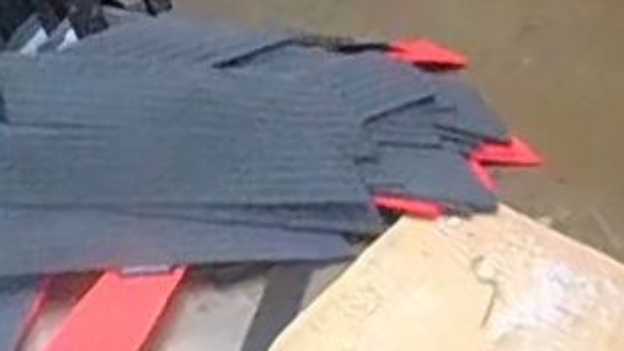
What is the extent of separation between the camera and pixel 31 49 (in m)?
0.51

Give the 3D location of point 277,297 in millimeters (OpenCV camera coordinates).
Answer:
(-15, 53, 493)

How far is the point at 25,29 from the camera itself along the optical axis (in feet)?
1.68

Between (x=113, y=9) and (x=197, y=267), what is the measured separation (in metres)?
0.14

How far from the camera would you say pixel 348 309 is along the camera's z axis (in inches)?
19.14

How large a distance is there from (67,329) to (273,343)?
0.09 m

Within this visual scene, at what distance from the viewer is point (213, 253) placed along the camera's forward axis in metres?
0.50

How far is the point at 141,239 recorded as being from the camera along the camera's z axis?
0.50m

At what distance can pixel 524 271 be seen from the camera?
1.655 ft

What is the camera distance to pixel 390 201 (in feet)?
1.72

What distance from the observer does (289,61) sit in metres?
0.53

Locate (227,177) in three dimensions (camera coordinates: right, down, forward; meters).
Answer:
(-0.038, 0.001, 0.508)

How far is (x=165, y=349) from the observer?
1.575ft

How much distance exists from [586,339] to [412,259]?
0.254 feet

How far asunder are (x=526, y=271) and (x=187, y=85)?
0.17m

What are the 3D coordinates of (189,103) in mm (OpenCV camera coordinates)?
(-56, -33, 510)

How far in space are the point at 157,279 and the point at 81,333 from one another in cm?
4.0

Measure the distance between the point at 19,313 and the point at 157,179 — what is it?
3.40 inches
